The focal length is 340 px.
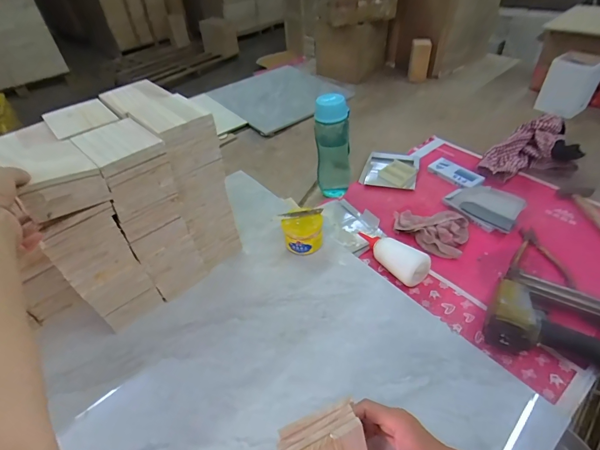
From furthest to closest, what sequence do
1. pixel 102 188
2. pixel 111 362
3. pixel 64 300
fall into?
pixel 64 300, pixel 111 362, pixel 102 188

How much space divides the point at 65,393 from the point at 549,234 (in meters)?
0.904

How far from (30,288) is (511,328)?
0.751m

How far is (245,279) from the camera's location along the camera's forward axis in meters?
0.641

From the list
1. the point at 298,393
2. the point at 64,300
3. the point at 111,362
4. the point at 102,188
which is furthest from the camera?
the point at 64,300

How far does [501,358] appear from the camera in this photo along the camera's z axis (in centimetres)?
51.2

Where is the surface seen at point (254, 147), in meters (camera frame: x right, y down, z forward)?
(-0.138, -0.238, 1.040)

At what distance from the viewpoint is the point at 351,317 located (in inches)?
22.26

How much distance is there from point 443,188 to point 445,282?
288 millimetres

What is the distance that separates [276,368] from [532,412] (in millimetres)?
347

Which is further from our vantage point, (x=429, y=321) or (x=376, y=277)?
(x=376, y=277)

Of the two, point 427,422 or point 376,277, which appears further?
point 376,277

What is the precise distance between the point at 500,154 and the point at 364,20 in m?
0.705

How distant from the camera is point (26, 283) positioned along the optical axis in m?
0.555

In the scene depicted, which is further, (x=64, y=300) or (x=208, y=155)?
(x=64, y=300)

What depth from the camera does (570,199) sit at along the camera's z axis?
75.1 cm

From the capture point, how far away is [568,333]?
48.7 cm

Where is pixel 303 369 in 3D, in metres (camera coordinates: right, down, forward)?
(0.005, 0.216, 0.507)

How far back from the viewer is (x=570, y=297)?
1.800ft

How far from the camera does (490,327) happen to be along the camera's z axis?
1.619ft

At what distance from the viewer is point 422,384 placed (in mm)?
482

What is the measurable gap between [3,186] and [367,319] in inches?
19.64

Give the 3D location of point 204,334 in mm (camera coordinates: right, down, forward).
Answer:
(-158, 181, 558)
